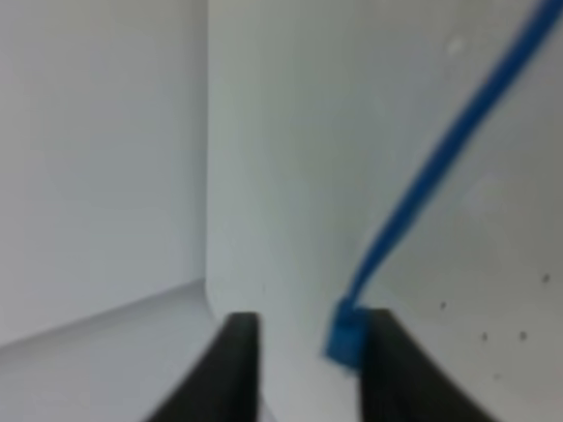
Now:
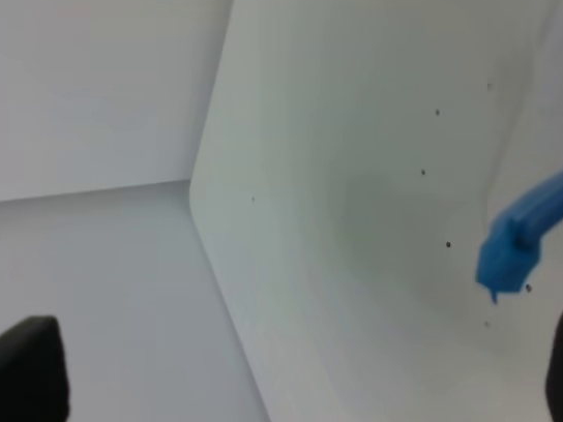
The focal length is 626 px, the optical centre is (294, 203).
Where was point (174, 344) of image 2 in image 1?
out of view
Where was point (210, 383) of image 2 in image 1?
out of view
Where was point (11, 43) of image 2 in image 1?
[13, 201]
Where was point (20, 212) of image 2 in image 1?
[49, 351]
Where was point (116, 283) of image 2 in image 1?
[150, 403]
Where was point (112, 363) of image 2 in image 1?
out of view
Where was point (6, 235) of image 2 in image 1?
[39, 376]
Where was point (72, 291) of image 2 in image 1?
[109, 419]
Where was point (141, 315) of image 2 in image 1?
out of view
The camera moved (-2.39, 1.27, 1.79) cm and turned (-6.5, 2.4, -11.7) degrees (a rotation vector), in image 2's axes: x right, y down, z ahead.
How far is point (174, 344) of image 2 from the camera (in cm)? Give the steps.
In image 1: out of view, so can't triangulate
Depth: about 56.4 cm
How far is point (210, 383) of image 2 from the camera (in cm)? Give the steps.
In image 1: out of view, so can't triangulate
Depth: about 54.9 cm
